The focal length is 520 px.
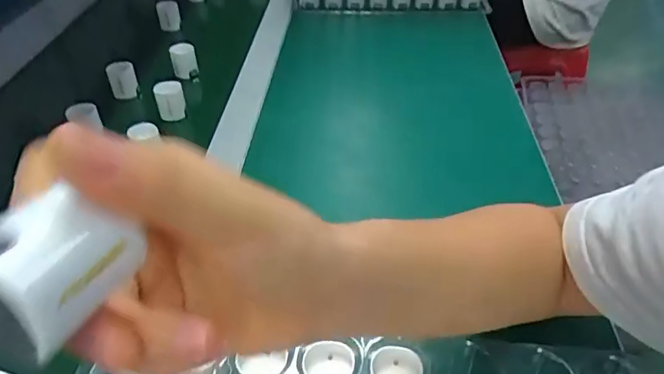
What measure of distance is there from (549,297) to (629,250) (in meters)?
0.061

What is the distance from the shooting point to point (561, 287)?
0.312 m

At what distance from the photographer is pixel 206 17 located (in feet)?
2.922

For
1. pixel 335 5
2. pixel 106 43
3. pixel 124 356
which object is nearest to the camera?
pixel 124 356

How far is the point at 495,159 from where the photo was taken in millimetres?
904

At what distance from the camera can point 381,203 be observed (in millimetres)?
980

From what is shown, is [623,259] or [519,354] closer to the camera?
[623,259]

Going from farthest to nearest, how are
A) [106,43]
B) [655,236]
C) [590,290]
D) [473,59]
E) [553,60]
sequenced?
[553,60] > [106,43] > [473,59] > [590,290] > [655,236]

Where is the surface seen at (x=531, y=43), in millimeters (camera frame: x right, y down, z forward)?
(511, -368, 1346)

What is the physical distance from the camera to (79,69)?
1033mm

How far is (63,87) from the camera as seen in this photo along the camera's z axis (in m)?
1.051

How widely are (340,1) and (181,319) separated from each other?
29.88 inches

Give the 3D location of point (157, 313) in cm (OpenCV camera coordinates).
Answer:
(-5.0, 3.6, 15.0)

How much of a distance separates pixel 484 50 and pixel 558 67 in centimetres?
81.1

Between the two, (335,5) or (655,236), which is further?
(335,5)

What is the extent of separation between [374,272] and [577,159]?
864 millimetres

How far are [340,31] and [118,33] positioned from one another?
45.6 cm

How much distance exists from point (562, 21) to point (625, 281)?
1.235m

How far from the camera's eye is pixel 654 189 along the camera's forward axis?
267 millimetres

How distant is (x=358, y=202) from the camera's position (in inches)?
39.51

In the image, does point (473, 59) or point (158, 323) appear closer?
point (158, 323)

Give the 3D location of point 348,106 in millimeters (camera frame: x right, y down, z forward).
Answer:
(26, -128, 830)

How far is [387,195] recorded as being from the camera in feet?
3.163
